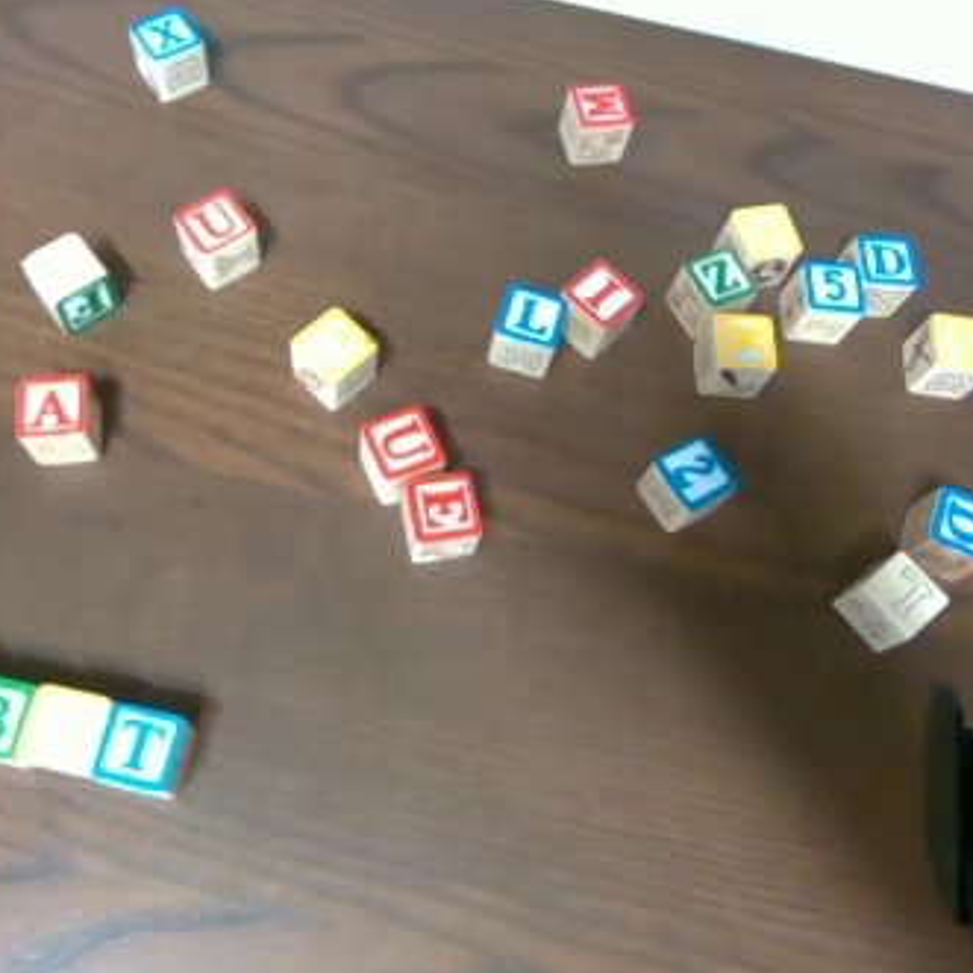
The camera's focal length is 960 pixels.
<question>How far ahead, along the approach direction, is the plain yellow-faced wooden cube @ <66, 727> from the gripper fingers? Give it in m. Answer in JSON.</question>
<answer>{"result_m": 0.227}</answer>
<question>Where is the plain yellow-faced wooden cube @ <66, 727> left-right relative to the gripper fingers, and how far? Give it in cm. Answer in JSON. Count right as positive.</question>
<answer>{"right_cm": -14.2}</answer>
